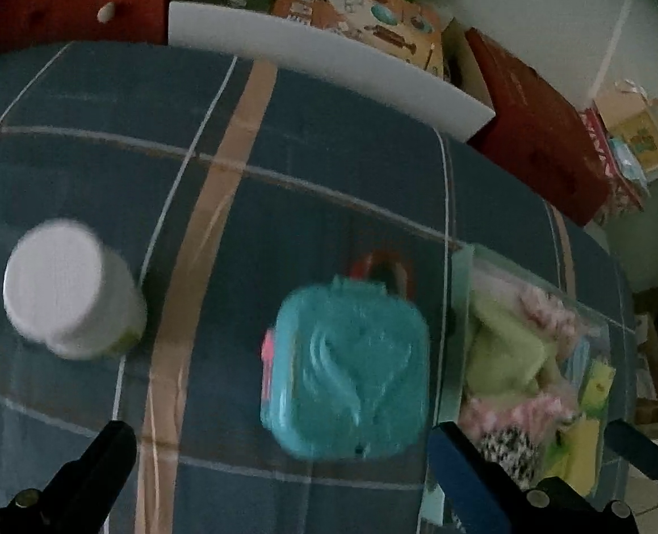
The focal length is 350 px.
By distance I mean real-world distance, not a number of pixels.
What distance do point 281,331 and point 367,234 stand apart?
0.152 metres

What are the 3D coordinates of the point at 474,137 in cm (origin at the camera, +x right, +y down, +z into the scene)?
(23.3, -21.0, 49.4)

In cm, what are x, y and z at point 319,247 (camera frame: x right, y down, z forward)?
(-0.7, -1.5, 26.3)

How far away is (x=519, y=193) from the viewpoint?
1.351 feet

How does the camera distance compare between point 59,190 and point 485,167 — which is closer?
point 59,190

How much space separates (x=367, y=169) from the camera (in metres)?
0.310

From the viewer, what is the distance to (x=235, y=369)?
0.693ft

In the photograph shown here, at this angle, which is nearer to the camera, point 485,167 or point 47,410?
point 47,410

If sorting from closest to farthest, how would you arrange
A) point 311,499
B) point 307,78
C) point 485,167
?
point 311,499 → point 307,78 → point 485,167

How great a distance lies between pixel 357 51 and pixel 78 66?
0.296 metres

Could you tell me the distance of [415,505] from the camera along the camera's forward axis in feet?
0.724

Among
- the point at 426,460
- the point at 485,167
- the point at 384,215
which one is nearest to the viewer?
the point at 426,460

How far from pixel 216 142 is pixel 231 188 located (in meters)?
0.048

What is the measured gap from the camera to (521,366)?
8.95 inches

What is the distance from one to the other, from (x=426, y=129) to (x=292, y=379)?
1.115ft

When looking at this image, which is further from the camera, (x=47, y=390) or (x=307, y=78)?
(x=307, y=78)

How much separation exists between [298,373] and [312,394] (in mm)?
11

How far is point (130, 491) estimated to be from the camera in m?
0.158

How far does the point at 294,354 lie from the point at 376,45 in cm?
41.3

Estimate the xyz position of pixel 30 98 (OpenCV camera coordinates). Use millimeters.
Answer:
(-267, -181, 213)

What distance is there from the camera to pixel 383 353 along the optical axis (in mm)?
158

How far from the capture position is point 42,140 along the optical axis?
20.5 cm

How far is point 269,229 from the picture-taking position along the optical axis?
0.253m
